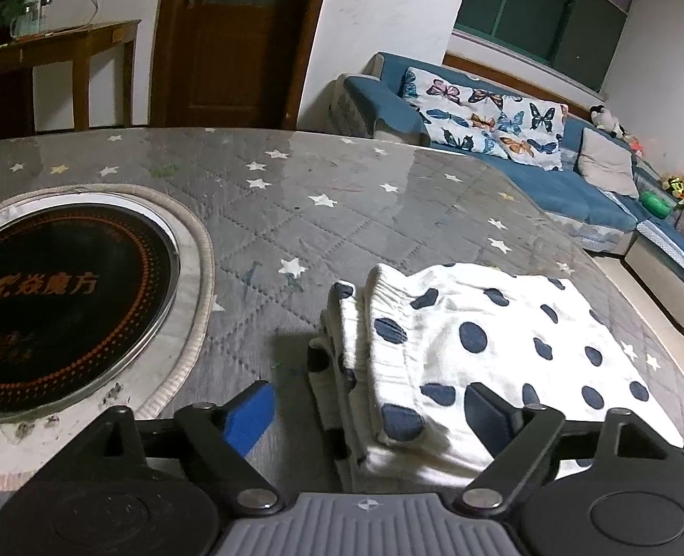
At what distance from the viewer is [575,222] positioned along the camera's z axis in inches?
69.50

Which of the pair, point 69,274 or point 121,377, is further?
point 69,274

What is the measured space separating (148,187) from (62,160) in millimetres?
164

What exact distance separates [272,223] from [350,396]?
0.678 ft

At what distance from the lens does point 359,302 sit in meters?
0.21

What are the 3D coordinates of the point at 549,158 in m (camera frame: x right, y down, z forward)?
(1.294, -0.772, 2.104)

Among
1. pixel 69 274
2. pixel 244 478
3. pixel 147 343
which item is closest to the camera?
pixel 244 478

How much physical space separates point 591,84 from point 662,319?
244.6 cm

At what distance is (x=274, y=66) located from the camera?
6.710ft

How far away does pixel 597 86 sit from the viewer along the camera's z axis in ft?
9.12

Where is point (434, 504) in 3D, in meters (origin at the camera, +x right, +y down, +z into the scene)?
(0.016, 0.040, 0.058)

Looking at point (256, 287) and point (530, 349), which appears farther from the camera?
point (256, 287)

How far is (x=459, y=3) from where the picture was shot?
5.759 ft

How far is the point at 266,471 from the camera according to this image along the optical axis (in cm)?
16.7

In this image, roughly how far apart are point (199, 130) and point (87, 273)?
1.052 ft

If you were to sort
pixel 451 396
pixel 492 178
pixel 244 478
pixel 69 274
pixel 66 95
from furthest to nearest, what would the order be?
1. pixel 66 95
2. pixel 492 178
3. pixel 69 274
4. pixel 451 396
5. pixel 244 478

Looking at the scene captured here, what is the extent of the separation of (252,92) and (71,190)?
209.9cm

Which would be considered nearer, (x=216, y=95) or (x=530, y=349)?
(x=530, y=349)

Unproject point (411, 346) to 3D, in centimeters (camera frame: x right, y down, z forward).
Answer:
(3.6, 3.6, 19.7)

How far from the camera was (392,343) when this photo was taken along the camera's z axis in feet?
0.62

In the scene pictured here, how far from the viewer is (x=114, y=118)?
71.97 inches

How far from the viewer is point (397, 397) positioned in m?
0.16

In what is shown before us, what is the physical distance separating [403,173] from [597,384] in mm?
363
